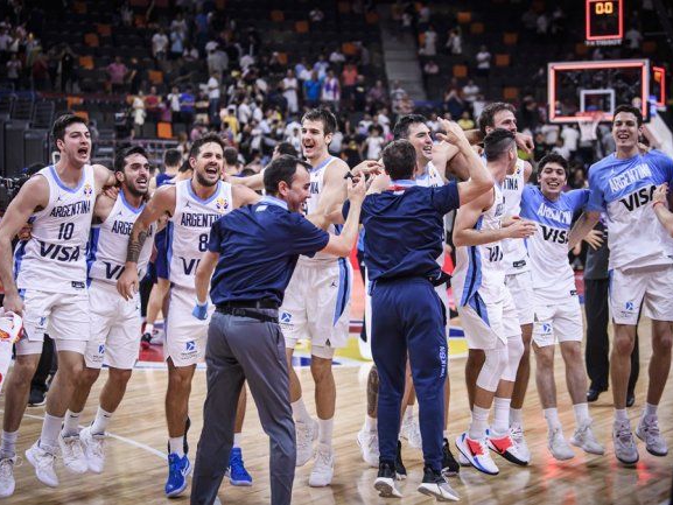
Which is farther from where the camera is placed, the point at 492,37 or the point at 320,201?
the point at 492,37

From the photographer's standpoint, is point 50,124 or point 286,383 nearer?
point 286,383

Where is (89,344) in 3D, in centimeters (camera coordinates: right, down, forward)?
(-174, 65, 686)

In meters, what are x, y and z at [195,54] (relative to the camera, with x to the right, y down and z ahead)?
(-3.71, -5.21, 25.57)

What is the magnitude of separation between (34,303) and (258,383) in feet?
6.68

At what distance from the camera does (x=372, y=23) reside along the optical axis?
3024 centimetres

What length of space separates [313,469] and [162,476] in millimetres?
1041

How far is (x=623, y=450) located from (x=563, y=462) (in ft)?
1.39

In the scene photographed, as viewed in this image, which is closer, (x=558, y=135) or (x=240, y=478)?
(x=240, y=478)

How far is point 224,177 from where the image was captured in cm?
763

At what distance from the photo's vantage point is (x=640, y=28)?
96.2ft

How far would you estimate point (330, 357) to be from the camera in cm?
676

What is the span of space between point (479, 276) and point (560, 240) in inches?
41.1

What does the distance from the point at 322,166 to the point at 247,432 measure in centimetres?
230

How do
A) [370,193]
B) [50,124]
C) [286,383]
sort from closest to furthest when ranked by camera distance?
[286,383], [370,193], [50,124]

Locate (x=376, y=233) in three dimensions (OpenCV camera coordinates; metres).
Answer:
(0.25, -0.12, 6.01)

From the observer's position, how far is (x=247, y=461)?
23.0 ft

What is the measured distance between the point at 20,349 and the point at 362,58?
22828 millimetres

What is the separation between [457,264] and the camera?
22.6 ft

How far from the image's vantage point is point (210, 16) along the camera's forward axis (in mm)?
27019

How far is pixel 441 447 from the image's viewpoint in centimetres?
583

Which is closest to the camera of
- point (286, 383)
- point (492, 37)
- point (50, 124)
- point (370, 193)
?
point (286, 383)

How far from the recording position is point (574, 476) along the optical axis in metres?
6.57
